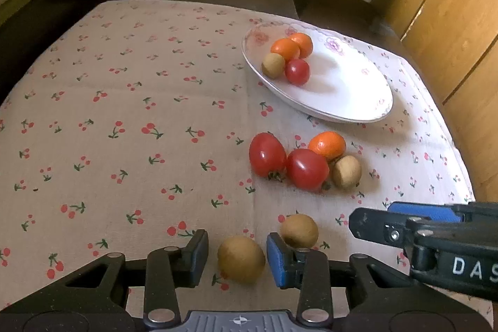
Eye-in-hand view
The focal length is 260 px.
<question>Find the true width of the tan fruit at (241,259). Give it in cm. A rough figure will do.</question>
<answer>Approximately 3 cm.</answer>
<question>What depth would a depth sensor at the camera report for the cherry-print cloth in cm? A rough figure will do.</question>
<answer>Approximately 19 cm.</answer>
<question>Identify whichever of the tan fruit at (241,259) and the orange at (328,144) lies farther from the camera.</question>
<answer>The orange.</answer>
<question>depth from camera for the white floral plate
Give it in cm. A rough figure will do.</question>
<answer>Approximately 29 cm.</answer>
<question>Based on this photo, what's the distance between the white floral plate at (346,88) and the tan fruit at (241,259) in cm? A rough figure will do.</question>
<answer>Approximately 25 cm.</answer>
